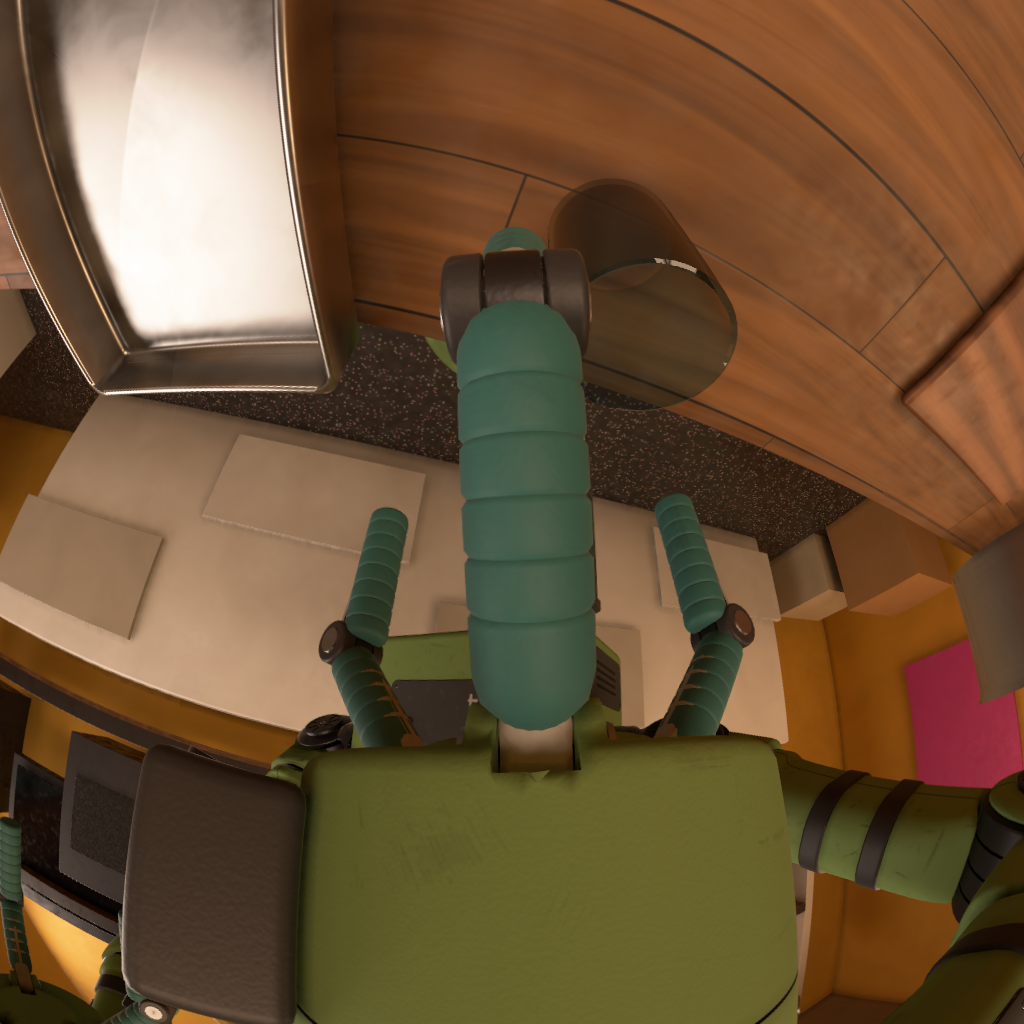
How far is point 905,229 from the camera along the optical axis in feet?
0.58

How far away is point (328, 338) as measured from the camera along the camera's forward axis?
9.59 inches

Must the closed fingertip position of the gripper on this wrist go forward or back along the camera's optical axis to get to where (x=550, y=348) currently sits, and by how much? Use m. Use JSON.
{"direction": "back", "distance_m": 0.090}

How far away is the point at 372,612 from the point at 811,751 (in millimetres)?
3103

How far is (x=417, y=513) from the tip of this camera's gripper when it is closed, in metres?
1.50

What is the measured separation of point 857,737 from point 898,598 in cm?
113.6

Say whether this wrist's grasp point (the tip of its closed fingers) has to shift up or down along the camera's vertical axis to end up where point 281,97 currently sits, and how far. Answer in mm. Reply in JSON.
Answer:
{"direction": "up", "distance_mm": 165}

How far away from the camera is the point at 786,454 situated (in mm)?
391

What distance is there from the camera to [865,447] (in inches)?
14.41

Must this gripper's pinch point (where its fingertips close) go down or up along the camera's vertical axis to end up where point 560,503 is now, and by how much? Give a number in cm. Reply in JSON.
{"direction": "down", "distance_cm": 1.9}

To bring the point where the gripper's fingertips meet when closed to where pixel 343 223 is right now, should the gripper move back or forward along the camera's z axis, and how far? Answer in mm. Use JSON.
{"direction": "forward", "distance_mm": 91}

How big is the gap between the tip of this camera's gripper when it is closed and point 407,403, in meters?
1.48

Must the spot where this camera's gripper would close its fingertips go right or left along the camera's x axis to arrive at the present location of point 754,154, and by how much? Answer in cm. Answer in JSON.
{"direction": "right", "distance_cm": 13.6}

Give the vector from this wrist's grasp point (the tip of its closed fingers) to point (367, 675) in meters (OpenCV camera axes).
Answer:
(-0.043, 0.063, -0.023)

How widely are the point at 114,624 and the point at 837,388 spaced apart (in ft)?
5.88

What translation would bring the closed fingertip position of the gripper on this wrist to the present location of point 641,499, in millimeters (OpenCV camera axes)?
(577, -36, 1808)

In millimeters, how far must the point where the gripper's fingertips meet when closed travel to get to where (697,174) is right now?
213

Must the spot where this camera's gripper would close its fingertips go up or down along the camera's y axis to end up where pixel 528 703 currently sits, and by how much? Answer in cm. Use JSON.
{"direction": "down", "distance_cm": 3.8}

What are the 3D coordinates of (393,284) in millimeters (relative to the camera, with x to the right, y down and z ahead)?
(-81, -156, 271)

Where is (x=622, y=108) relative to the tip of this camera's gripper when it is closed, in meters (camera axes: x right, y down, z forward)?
(0.055, -0.197, 0.033)
